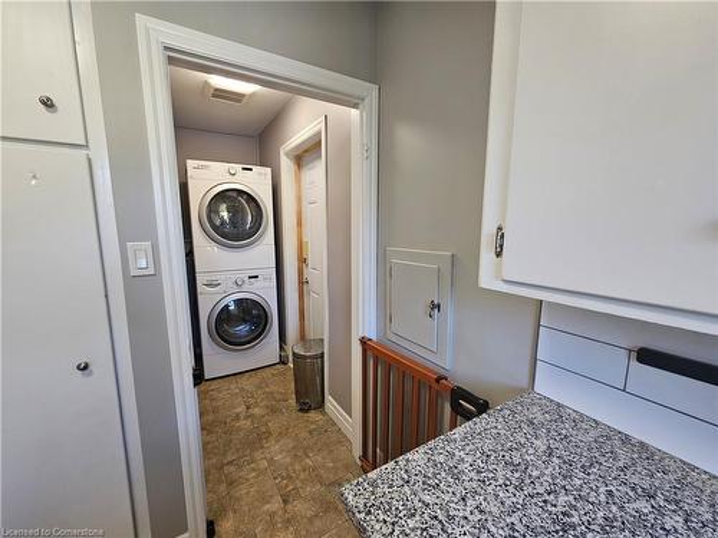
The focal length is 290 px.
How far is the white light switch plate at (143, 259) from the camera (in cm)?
103.2
